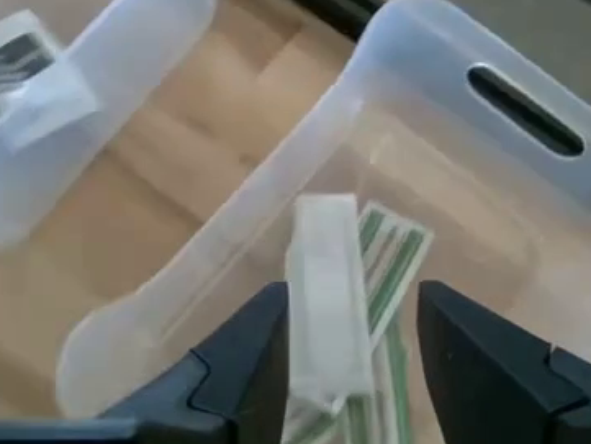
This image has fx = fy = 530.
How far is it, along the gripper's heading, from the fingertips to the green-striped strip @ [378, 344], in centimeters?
10.5cm
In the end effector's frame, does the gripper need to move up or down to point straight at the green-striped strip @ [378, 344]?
Down
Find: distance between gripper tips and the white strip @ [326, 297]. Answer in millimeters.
126mm
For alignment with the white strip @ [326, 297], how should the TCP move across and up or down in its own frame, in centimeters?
0.5cm left / 5.9cm down
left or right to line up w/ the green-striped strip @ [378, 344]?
Right
